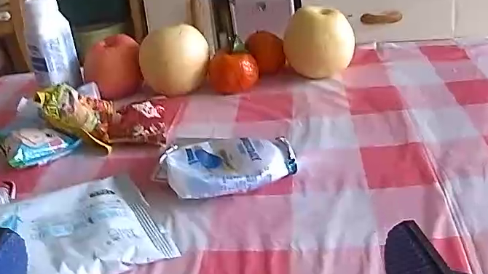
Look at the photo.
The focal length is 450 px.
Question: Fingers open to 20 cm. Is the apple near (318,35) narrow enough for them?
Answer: yep

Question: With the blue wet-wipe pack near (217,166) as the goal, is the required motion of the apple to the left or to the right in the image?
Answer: left

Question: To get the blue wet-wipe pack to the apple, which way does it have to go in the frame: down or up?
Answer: up

